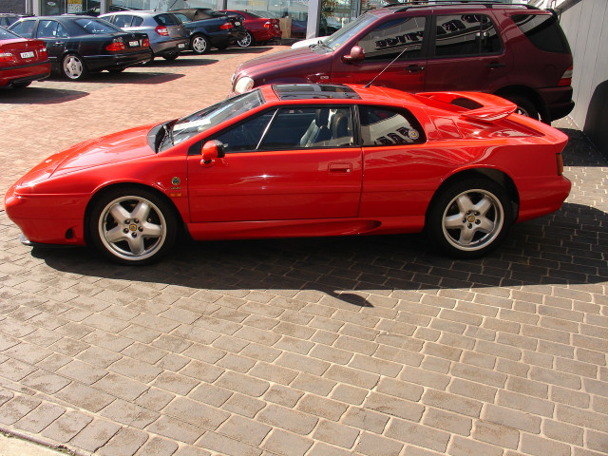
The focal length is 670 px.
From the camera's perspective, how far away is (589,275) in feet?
17.8

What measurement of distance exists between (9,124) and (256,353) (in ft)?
27.3

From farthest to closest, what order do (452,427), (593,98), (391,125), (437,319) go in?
1. (593,98)
2. (391,125)
3. (437,319)
4. (452,427)

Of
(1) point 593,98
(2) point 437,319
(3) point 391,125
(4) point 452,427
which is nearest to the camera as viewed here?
(4) point 452,427

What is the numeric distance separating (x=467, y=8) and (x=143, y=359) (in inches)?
273

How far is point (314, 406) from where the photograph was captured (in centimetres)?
368

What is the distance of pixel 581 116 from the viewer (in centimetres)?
1123

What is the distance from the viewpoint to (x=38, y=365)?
158 inches

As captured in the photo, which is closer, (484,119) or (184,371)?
(184,371)

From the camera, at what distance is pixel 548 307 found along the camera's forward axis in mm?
4867

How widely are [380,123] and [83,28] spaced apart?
12.5m

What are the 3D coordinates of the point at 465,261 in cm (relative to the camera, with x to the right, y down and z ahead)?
(137, 29, 565)

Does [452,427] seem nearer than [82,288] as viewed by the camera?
Yes

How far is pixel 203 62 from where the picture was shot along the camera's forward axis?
1945cm

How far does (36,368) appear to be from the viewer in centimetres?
398

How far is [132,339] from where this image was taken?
14.2 feet

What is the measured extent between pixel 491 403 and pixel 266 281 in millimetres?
2069

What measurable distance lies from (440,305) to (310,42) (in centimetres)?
986

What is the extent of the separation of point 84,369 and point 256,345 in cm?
105

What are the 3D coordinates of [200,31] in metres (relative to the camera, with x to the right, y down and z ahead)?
(-3.32, -6.31, 21.48)

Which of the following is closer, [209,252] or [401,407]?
[401,407]

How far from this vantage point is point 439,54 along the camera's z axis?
29.3 feet

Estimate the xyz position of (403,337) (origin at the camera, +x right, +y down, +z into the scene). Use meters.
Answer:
(0.65, 0.72, 4.40)
